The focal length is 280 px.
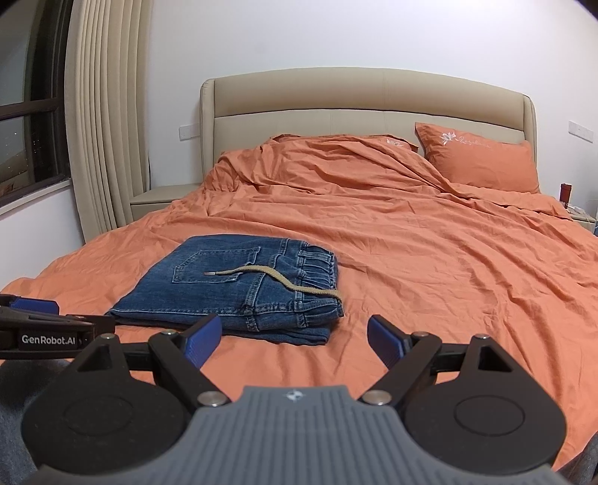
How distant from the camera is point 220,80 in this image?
1316 millimetres

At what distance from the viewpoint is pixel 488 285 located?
1.359 ft

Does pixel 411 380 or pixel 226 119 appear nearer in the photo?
pixel 411 380

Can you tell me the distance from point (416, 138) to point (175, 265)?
1248mm

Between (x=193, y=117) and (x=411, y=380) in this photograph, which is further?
(x=193, y=117)

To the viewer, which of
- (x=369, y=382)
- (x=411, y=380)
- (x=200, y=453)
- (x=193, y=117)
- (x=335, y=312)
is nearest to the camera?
(x=200, y=453)

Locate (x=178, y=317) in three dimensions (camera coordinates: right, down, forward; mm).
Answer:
(-159, 87, 335)

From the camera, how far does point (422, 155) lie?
122.3 cm

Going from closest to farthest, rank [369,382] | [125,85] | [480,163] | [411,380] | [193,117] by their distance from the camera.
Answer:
[411,380] → [369,382] → [480,163] → [125,85] → [193,117]

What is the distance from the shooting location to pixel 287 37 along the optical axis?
1211 mm

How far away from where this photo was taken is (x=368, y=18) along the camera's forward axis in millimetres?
1095

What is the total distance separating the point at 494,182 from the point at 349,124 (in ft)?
2.46

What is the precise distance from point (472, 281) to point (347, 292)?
0.24m

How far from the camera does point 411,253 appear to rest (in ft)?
1.81

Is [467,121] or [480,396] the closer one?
[480,396]

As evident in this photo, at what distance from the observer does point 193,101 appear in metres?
1.43

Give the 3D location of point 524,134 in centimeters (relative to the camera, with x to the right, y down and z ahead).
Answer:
(130.1, -67.5, 110.3)

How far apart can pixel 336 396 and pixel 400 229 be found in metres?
0.64

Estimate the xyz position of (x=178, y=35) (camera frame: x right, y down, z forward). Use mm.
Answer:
(-768, -1383, 1258)

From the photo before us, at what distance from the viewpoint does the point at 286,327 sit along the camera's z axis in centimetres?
34.4

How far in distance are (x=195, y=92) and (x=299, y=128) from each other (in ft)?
2.39

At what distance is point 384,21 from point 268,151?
1.03 meters

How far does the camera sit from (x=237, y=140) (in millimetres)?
1380
